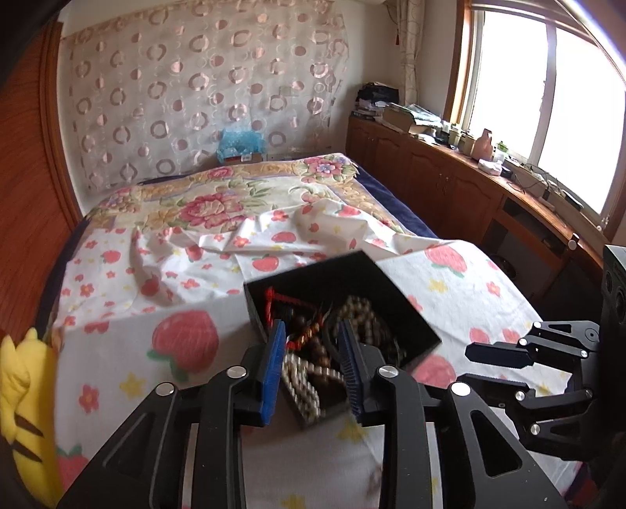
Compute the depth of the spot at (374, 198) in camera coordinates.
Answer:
The depth is 1.051 metres.
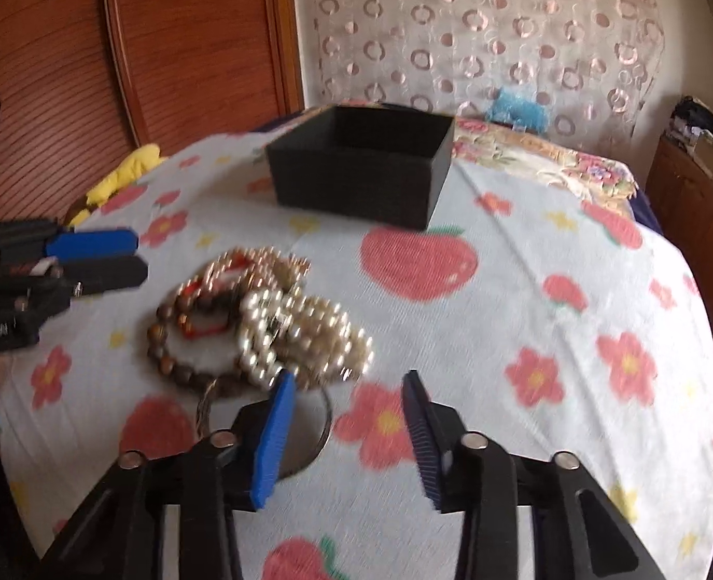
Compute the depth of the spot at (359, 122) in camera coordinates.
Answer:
The depth is 0.298 metres.
